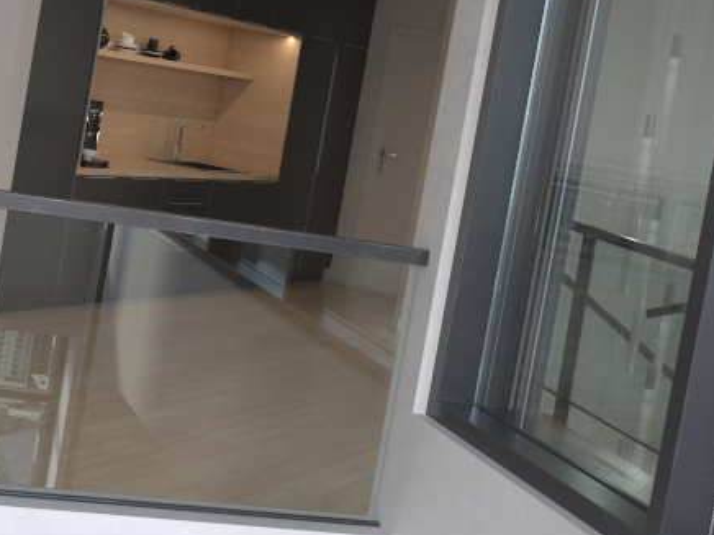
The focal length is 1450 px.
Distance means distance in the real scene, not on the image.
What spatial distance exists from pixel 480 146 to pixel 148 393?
1.26 metres

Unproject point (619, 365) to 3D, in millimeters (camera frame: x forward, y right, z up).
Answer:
(3891, 674, -249)

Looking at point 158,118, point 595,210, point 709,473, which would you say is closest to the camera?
point 709,473

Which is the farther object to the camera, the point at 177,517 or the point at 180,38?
the point at 180,38

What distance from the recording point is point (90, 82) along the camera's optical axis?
27.1ft

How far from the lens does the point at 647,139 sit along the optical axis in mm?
3882

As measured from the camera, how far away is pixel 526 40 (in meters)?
4.47

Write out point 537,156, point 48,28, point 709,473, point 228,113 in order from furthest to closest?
point 228,113, point 48,28, point 537,156, point 709,473

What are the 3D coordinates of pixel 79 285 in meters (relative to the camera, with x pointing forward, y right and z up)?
(4.27, -0.82, -0.06)

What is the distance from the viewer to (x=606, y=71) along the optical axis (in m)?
4.11

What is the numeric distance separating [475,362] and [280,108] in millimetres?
6322

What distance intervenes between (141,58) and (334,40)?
221cm

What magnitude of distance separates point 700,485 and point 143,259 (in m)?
1.74

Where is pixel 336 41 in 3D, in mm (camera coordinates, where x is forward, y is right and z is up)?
(11137, -153, 1739)

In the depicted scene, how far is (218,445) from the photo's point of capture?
452 cm

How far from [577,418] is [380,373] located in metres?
0.81

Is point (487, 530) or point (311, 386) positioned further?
point (311, 386)

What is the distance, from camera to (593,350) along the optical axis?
4.02 m

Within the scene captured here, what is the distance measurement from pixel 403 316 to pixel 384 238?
7.07 metres

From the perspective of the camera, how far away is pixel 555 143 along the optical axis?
432cm

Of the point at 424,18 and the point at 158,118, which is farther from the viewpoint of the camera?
the point at 424,18

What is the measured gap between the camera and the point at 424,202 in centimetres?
471

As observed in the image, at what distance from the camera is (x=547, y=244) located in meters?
4.30
